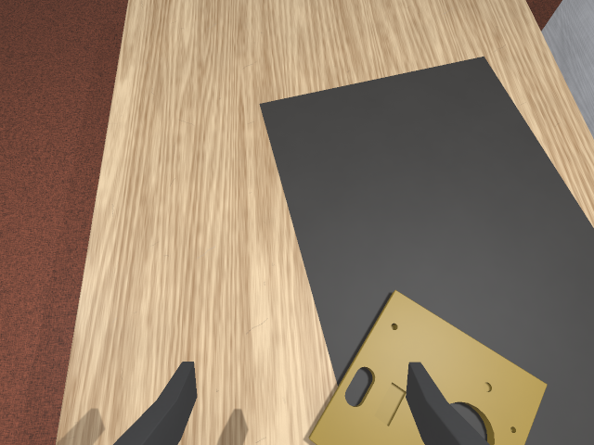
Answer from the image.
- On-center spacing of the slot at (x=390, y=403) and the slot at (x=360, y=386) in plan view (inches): 1
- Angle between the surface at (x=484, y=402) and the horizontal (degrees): 0
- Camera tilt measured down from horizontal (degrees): 66
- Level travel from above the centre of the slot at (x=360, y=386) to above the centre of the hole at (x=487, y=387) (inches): 4
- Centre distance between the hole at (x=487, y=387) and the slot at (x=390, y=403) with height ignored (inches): 3
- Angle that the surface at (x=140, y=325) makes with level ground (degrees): 0
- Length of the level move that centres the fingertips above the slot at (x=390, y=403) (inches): 3
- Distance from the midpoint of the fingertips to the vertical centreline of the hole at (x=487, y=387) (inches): 5
